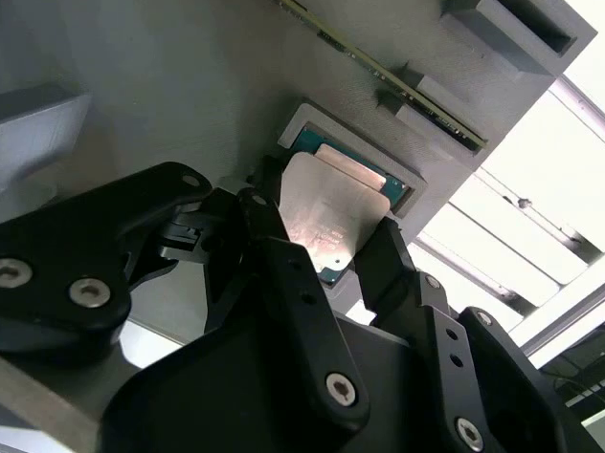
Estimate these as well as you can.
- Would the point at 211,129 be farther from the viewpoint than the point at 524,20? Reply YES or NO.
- YES.
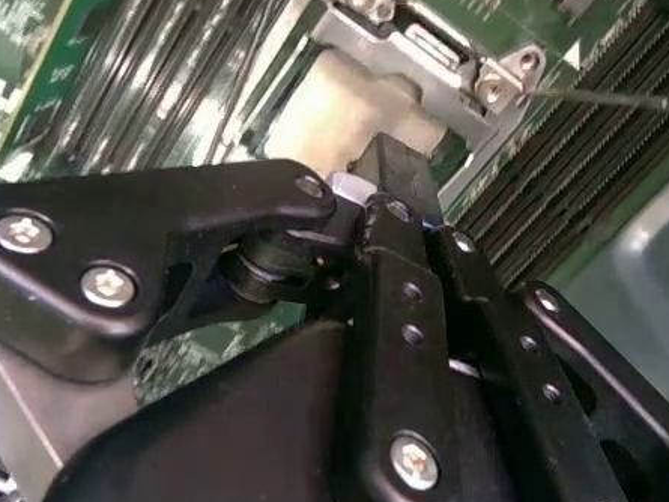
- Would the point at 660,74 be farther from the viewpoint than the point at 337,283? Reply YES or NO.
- YES.
